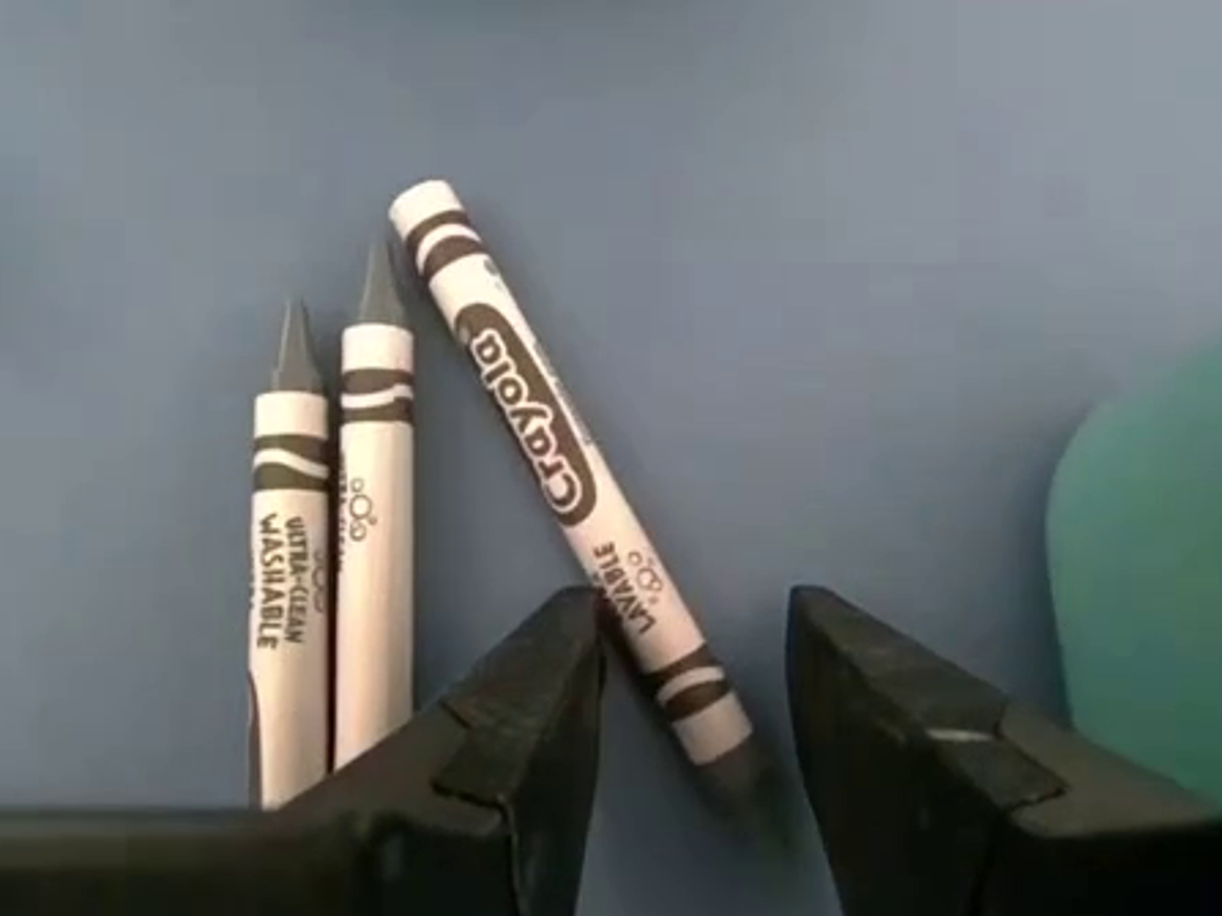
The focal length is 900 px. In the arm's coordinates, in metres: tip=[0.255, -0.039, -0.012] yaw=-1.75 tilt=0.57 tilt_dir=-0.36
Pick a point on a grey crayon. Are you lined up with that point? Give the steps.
Grey crayon: at (556, 466)
Going straight down, the gripper lands at: (691, 644)
Offset right in the picture ≈ -0.017 m
Offset up in the picture ≈ 0.020 m
Picture right, in the arm's axes = (cos(yaw), sin(yaw)) = (cos(-1.75), sin(-1.75)) = (-0.178, -0.984)
Picture up, in the arm's axes = (-sin(yaw), cos(yaw)) = (0.984, -0.178)
Move = offset right × picture right + offset up × picture up = -0.017 × (-0.178, -0.984) + 0.020 × (0.984, -0.178) = (0.023, 0.013) m
Target = tip + move = (0.255, -0.039) + (0.023, 0.013) = (0.278, -0.026) m
Length of the move = √(0.023² + 0.013²) = 0.026 m
Lined up (within 0.02 m)? 0.026 ≥ 0.02, so no
